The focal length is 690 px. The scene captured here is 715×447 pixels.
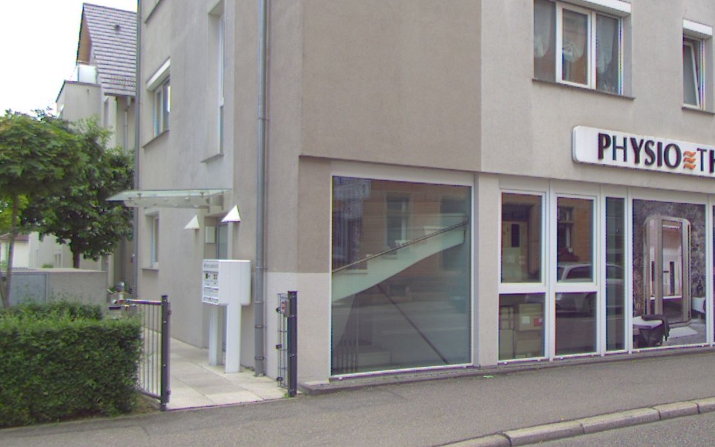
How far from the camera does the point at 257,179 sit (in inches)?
345

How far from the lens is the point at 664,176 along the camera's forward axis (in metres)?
10.9

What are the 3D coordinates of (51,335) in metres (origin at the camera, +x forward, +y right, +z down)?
(6.33, -2.74, 0.98)

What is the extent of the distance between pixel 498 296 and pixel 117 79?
1843 centimetres

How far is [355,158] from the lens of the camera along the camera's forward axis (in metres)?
8.43

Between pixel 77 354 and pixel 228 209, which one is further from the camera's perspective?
pixel 228 209

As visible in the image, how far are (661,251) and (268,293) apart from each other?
21.8 ft

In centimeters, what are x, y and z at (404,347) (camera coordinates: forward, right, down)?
(1098, 78, 192)

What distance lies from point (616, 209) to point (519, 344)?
276 centimetres

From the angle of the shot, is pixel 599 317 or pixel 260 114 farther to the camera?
pixel 599 317

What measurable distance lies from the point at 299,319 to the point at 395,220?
239 centimetres

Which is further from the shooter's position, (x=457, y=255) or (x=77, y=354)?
(x=457, y=255)

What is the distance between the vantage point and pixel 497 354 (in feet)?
30.7

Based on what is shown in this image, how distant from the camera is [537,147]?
9604 millimetres

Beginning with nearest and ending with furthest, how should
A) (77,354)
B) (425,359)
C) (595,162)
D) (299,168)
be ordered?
(77,354), (299,168), (425,359), (595,162)

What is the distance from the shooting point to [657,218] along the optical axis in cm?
1104

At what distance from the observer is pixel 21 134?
24.7 ft

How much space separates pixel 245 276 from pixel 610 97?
19.9 feet

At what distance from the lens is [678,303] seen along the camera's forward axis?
11259mm

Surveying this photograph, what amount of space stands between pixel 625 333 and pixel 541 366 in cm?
266

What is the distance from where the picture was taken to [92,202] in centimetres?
2155

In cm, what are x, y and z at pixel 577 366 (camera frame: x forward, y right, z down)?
(865, 285, 178)

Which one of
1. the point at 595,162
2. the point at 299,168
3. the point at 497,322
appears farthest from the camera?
the point at 595,162
